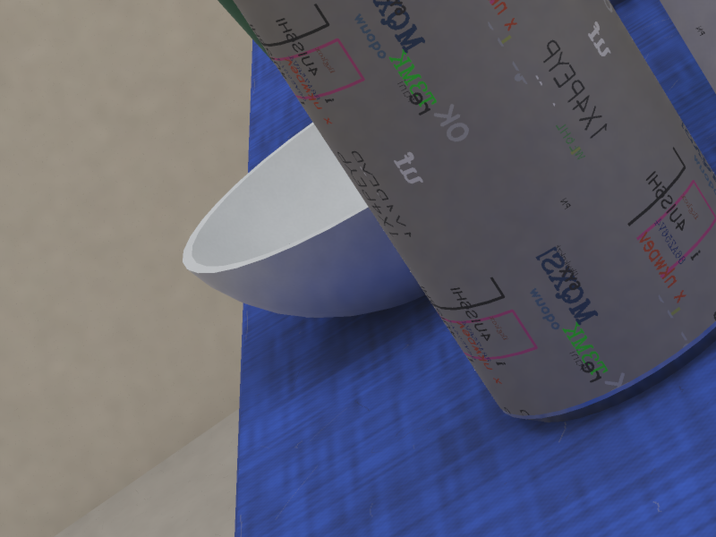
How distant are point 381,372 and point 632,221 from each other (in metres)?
0.133

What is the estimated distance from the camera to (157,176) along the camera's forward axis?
3.584m

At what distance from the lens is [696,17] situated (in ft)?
1.735

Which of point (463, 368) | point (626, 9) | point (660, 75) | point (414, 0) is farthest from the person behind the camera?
point (626, 9)

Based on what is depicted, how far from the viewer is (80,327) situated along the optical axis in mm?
3600

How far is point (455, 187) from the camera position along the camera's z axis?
50.6cm

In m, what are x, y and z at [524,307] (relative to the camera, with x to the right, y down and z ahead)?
(0.034, 0.008, 0.514)

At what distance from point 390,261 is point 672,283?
131mm

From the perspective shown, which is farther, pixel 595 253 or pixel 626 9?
pixel 626 9

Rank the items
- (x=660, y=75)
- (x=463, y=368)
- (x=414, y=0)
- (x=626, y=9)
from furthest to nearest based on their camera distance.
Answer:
(x=626, y=9) > (x=660, y=75) > (x=463, y=368) > (x=414, y=0)

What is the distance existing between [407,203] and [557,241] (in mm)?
32

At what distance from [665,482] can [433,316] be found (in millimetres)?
173

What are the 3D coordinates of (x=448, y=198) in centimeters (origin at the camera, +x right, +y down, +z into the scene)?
(1.8, -1.4, 50.7)

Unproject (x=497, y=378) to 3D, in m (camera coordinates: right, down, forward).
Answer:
(0.029, 0.023, 0.532)

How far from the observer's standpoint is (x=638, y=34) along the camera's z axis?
30.11 inches

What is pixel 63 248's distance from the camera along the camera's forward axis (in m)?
3.574

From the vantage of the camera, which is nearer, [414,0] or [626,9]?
[414,0]

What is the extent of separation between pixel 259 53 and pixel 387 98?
59.7 centimetres

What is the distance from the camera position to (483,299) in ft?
1.698

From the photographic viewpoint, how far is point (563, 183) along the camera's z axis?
50.4cm

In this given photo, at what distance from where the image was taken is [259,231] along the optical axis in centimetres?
71.3

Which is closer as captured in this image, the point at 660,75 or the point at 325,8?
the point at 325,8

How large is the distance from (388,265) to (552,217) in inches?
5.17
